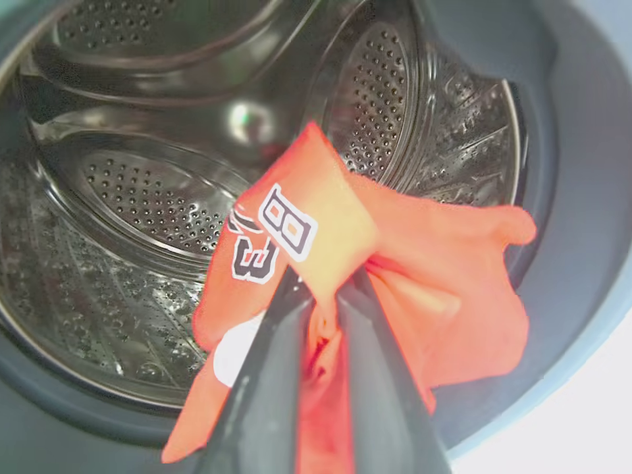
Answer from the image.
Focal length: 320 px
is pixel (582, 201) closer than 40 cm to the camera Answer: yes
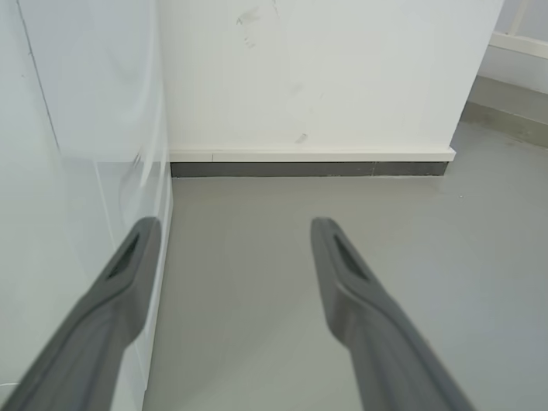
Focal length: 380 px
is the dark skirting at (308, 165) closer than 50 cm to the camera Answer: no
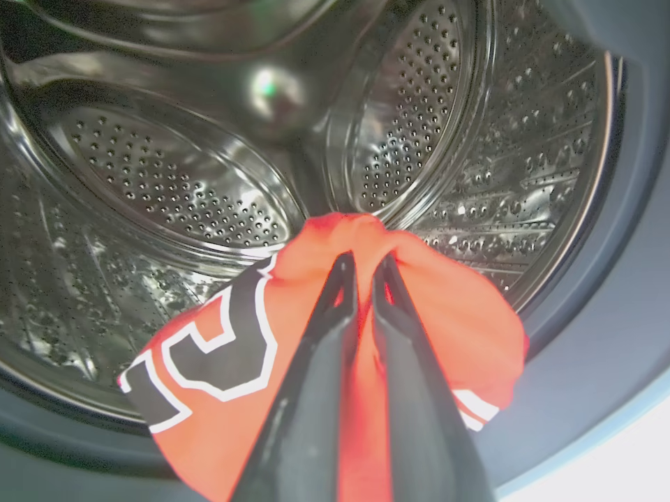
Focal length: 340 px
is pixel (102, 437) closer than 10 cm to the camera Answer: no
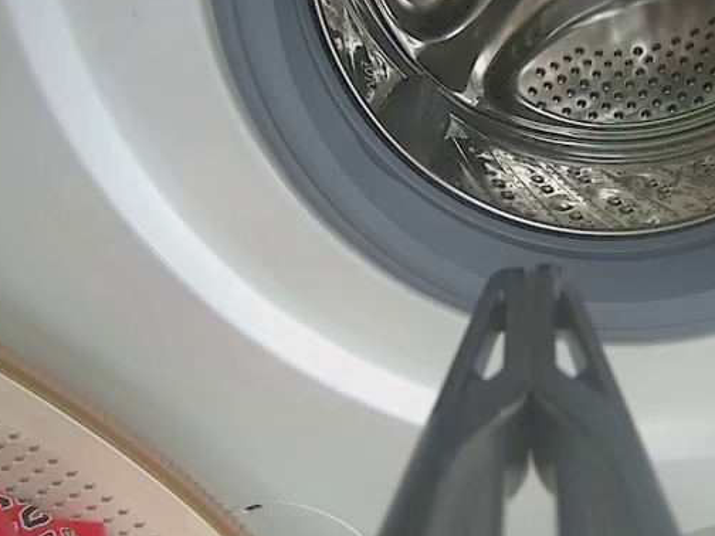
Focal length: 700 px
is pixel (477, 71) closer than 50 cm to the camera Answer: no
